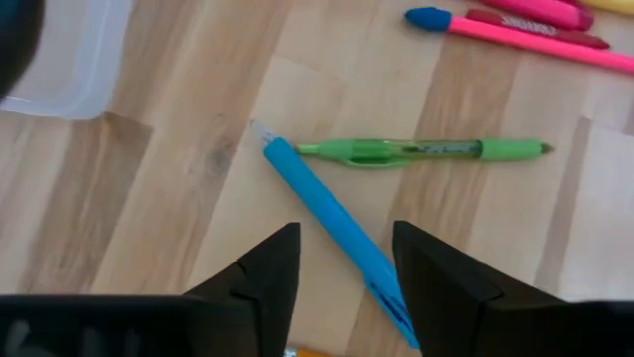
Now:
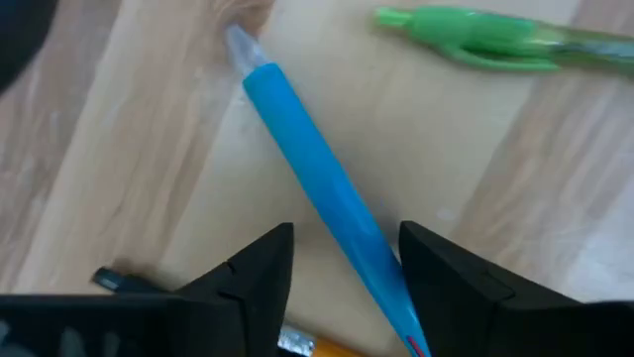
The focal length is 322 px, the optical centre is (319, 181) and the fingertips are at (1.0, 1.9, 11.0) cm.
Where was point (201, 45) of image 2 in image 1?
[197, 169]
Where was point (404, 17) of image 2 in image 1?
[314, 147]
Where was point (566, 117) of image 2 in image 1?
[426, 187]
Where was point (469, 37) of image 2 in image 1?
[352, 152]
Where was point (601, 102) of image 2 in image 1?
[444, 176]
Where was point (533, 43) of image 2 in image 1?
[391, 151]
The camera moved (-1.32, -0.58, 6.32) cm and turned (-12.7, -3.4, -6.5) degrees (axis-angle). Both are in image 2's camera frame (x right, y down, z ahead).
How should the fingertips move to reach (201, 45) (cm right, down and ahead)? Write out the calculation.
Match in image 1: (197, 169)
Lens distortion: small
With the camera's turn undone = (197, 169) rotated by (12.7, 3.4, 6.5) degrees = (221, 84)
Disparity in y = 84 − 45 = 39 px
Pixels from centre = 84 − 181 = -97 px
Depth = (focal length × move down − pixels from centre × move ahead) / disparity = (322 × (-0.58) − (-97) × 6.32) / 39 = (-186.76 − (-613.04)) / 39 = 426.28 / 39 = 10.9 cm
Right of the camera = (x − centre x) × depth / focal length = (201 − 319) × 10.9 / 322 = -4.0 cm
Down from the camera = (y − centre y) × depth / focal length = (45 − 181) × 10.9 / 322 = -4.6 cm
Offset = (right, down, depth) − fingertips = (-4.0, -4.6, 10.9) − (1.0, 1.9, 11.0) = (-5.0, -6.5, -0.1) cm
Would the fingertips close on that exact spot? no
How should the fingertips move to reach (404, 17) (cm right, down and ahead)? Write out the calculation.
Match in image 1: (314, 147)
Lens distortion: small
With the camera's turn undone = (314, 147) rotated by (12.7, 3.4, 6.5) degrees = (342, 73)
Disparity in x = 342 − 404 = -62 px
Pixels from centre = 342 − 319 = 23 px
Depth = (focal length × move right − pixels from centre × move ahead) / disparity = (322 × (-1.32) − 23 × 6.32) / (-62) = (-425.04 − 145.36) / (-62) = -570.4 / (-62) = 9.2 cm
Right of the camera = (x − centre x) × depth / focal length = (404 − 319) × 9.2 / 322 = 2.4 cm
Down from the camera = (y − centre y) × depth / focal length = (17 − 181) × 9.2 / 322 = -4.7 cm
Offset = (right, down, depth) − fingertips = (2.4, -4.7, 9.2) − (1.0, 1.9, 11.0) = (1.4, -6.6, -1.8) cm
Would the fingertips close on that exact spot? no
